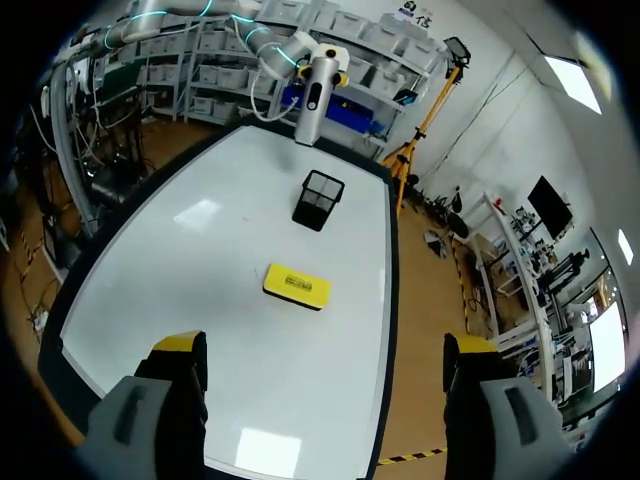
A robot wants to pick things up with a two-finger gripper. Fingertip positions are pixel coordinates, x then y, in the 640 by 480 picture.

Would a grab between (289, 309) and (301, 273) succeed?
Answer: Yes

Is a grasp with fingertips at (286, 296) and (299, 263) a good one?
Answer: No

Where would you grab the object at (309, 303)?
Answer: [[289, 312], [300, 270]]

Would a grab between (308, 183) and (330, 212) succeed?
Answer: No

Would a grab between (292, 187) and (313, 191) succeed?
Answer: Yes

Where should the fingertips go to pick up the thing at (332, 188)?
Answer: [[299, 188], [338, 206]]

